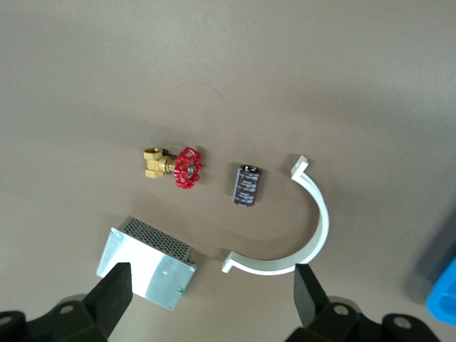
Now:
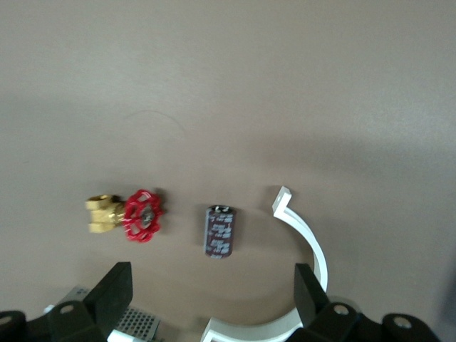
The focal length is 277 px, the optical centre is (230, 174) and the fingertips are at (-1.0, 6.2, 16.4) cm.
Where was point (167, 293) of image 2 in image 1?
[199, 229]
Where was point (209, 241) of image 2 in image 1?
[238, 193]
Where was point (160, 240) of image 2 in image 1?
[199, 188]
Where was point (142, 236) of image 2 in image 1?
[185, 184]
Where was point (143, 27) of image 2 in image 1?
[198, 8]
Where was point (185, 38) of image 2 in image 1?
[233, 21]
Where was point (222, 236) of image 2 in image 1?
[248, 190]
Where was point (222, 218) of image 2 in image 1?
[250, 176]
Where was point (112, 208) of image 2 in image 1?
[163, 160]
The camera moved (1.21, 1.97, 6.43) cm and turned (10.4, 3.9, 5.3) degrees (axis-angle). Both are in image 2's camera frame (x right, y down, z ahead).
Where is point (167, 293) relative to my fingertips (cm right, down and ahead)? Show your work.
Same point in image 1: (199, 229)
Lens distortion: small, but the parallax is too slight for a reliable depth
Depth by eye ≈ 31.7 cm
Right of the camera = (x - centre x) · depth / focal length = (167 - 230) · 31.7 / 277 = -7.2 cm
Down from the camera = (y - centre y) · depth / focal length = (293 - 174) · 31.7 / 277 = 13.6 cm
Offset = (right, down, depth) - fingertips = (-7.2, 13.6, 31.7) - (-1.0, 6.2, 16.4) = (-6.2, 7.4, 15.3) cm
Between the fingers? no
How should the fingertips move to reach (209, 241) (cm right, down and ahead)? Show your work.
Same point in image 1: (238, 193)
Lens distortion: small
Without the rotation = (238, 193) rotated by (-10.4, -3.9, -5.3) degrees = (223, 245)
Shift in x = 223 - 209 = 14 px
Pixels from centre = 223 - 230 = -7 px
Depth = (focal length · move right - pixels from centre · move ahead) / shift = (277 · 1.21 - (-7) · 6.43) / 14 = (335.17 - (-45.01)) / 14 = 380.18 / 14 = 27.2 cm
Right of the camera ≈ -2.0 cm
Down from the camera ≈ 6.7 cm
Offset = (right, down, depth) - fingertips = (-2.0, 6.7, 27.2) - (-1.0, 6.2, 16.4) = (-1.0, 0.5, 10.8) cm
Between the fingers? no
